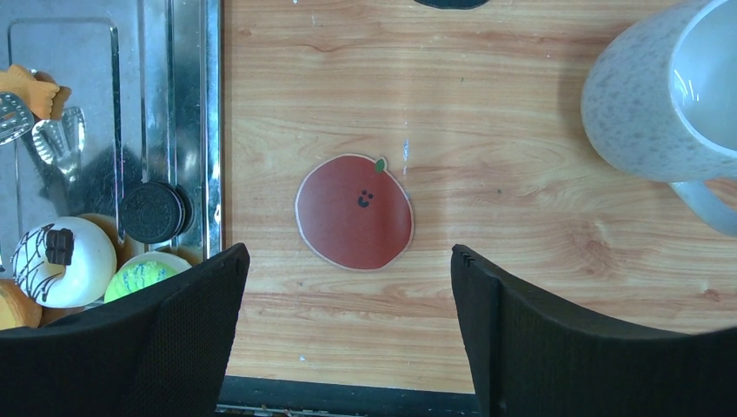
Operator: What's the as-the-crow-flies distance from pixel column 33, row 246 to pixel column 542, row 299? (Unit: cm) Answer in JSON.
Robot: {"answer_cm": 32.7}
Operator: Estimate, in the real 3D scene, the distance from pixel column 77, row 69 to pixel column 96, row 128. (Unit: cm) Answer in JSON.
Robot: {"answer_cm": 4.6}
Operator: If you stretched a string from pixel column 148, row 126 straight to pixel column 275, row 21, how long would it be? (Unit: cm) Answer in JSON.
Robot: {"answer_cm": 12.4}
